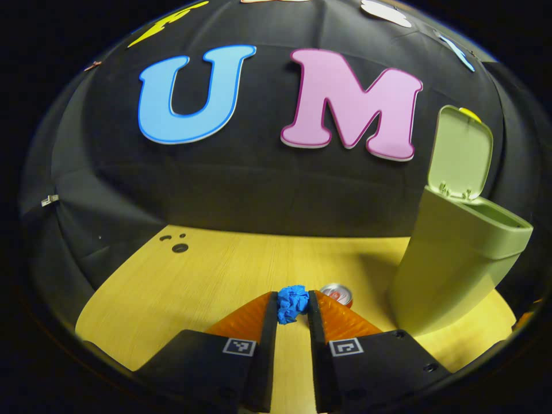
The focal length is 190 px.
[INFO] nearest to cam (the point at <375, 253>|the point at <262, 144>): The point at <262, 144>.
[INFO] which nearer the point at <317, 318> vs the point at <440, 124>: The point at <317, 318>.
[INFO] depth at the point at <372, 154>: 41.3 cm.
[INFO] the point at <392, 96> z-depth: 32.3 cm.
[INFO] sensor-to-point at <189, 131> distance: 40.6 cm.
